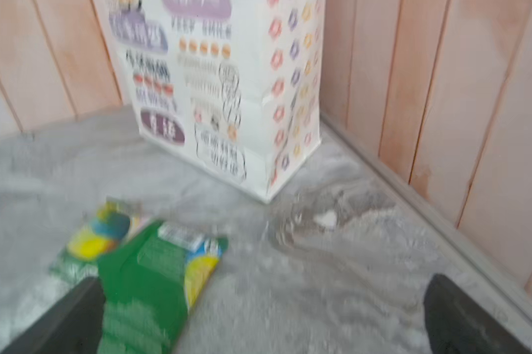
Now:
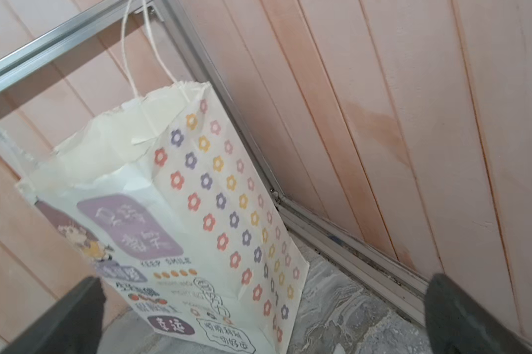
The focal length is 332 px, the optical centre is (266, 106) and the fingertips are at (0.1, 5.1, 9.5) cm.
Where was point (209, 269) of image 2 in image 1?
[249, 51]
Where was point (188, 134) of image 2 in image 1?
out of view
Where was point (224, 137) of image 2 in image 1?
out of view
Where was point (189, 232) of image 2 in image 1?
out of view
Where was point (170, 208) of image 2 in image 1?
out of view
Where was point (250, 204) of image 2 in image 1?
[310, 23]
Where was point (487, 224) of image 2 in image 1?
out of view
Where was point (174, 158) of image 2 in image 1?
out of view
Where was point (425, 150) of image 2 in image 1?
out of view
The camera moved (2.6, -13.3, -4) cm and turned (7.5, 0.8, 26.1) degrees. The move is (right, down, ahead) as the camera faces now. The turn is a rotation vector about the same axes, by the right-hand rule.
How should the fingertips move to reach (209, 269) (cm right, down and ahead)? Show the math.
Match in image 1: (249, 51)
Lens distortion: small, but non-square pixels can throw off triangulation
Depth by eye ~ 29.7 cm
Right of the camera ~ -5.1 cm
Down from the camera ~ 13.6 cm
From the fingertips = (right, down, depth) - fingertips = (-5.1, 13.6, 29.7) - (0.1, 5.1, 9.5) = (-5.2, 8.5, 20.2) cm
Would closing now pinch that exact spot? no
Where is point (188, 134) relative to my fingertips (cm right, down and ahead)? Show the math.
Match in image 1: out of view, so can't triangulate
Depth by eye ~ 29.3 cm
Right of the camera ~ -6.9 cm
Down from the camera ~ 2.3 cm
From the fingertips = (right, down, depth) - fingertips = (-6.9, 2.3, 29.3) - (0.1, 5.1, 9.5) = (-7.0, -2.8, 19.8) cm
Would closing now pinch that exact spot? no
